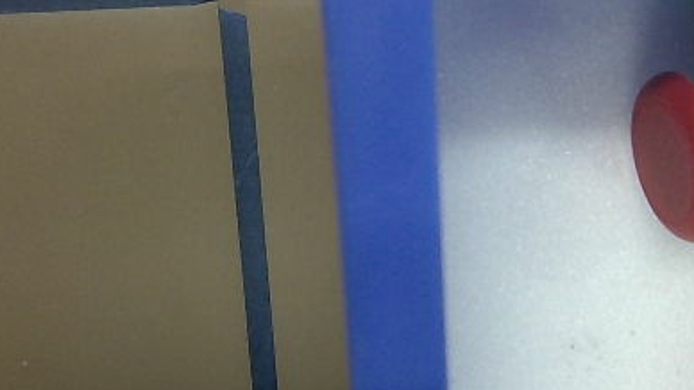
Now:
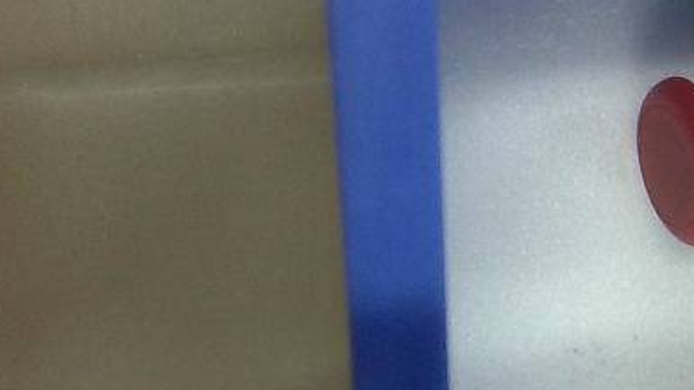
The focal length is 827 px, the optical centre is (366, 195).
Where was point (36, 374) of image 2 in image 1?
out of view
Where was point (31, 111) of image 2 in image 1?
out of view
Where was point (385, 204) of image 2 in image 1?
moved
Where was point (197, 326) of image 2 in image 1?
out of view
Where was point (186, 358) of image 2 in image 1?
out of view
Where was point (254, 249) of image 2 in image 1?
out of view
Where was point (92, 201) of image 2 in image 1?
out of view
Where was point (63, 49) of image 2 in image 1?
out of view
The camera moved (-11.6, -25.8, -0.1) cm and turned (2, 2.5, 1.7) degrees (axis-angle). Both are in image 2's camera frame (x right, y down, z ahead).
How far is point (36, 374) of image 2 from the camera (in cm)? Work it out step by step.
Match in image 1: out of view, so can't triangulate
Depth by eye ≈ 26.3 cm
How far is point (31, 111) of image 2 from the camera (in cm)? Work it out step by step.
Match in image 1: out of view, so can't triangulate
Depth by eye ≈ 24.7 cm
